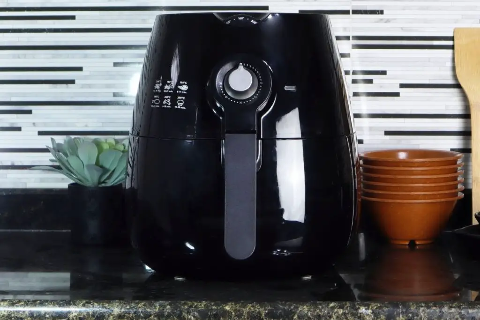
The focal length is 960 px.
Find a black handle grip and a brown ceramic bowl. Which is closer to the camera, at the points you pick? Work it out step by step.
Black handle grip: at (240, 194), depth ≈ 109.8 cm
Brown ceramic bowl: at (410, 218), depth ≈ 135.2 cm
Comparison: 109.8 < 135.2
Closer to the camera: black handle grip
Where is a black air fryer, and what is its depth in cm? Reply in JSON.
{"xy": [241, 146], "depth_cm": 109.3}
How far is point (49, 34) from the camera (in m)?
1.494
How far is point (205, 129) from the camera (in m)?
1.111
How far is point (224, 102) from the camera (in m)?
1.098
